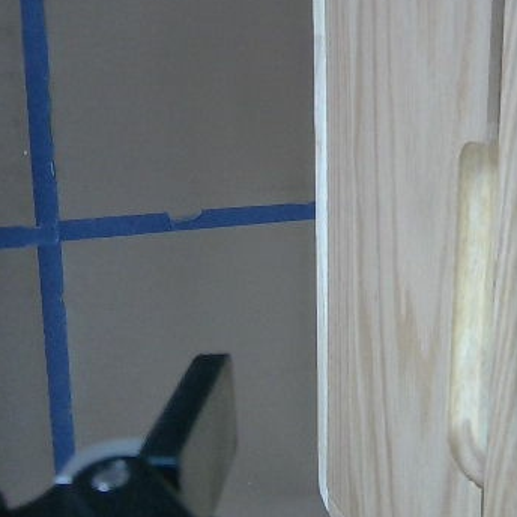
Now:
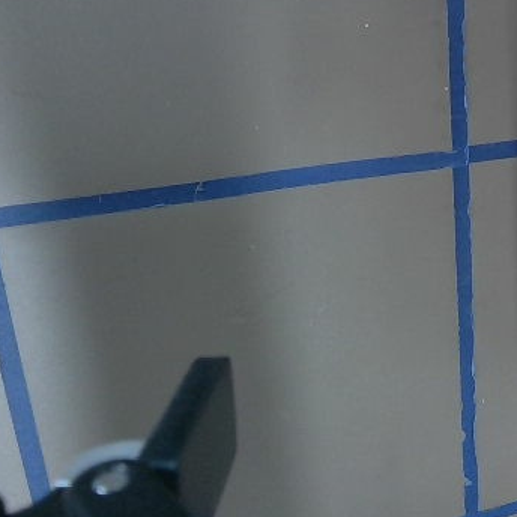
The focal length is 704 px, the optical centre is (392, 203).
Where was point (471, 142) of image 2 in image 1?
[63, 216]
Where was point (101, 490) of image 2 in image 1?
on the gripper
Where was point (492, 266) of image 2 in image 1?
[97, 363]
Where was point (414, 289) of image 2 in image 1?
out of view
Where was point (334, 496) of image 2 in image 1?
out of view
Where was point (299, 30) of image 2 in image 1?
out of view
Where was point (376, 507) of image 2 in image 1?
out of view
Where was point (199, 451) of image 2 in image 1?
on the gripper
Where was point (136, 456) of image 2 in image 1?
on the gripper
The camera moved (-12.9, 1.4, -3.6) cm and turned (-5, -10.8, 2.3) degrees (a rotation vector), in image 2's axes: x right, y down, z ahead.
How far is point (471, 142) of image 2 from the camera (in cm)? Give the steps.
Same point in image 1: (63, 216)
Lens distortion: small
Corrected for the turn = (63, 216) rotated by (5, 10.8, -2.3) degrees = (212, 165)
Shift in x = 212 − 471 = -259 px
Pixels from centre = 212 − 392 = -180 px
Depth = (focal length × move right − pixels from centre × move ahead) ÷ shift = (704 × (-12.9) − (-180) × (-3.6)) ÷ (-259) = (-9081.6 − 648) ÷ (-259) = -9729.6 ÷ (-259) = 37.6 cm
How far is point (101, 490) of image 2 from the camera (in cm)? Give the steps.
Same point in image 1: it moves with the camera, so can't triangulate
Depth by eye ≈ 9.6 cm
